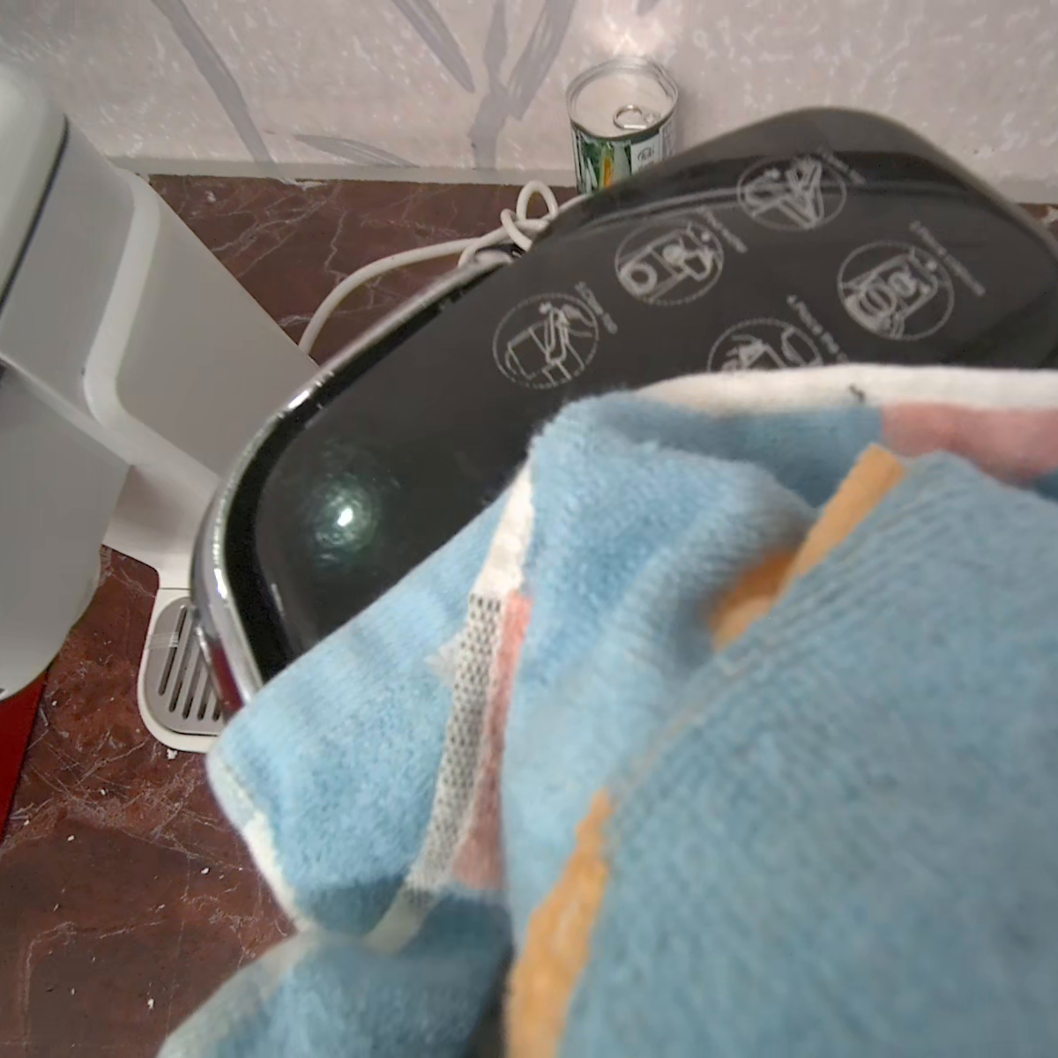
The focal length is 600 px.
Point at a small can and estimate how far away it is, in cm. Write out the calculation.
Position in the image: (620, 100)
Endpoints: (572, 129), (674, 115)
Size in pixels = sqrt((674 - 572)**2 + (129 - 115)**2) = 103 px
Actual size ~ 6.7 cm
Depth = focal length * actual size / size in pixels = 600 * 6.7 / 103 = 39.0 cm
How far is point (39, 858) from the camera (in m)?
0.34
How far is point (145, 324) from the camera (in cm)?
21.6
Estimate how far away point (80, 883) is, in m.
0.33
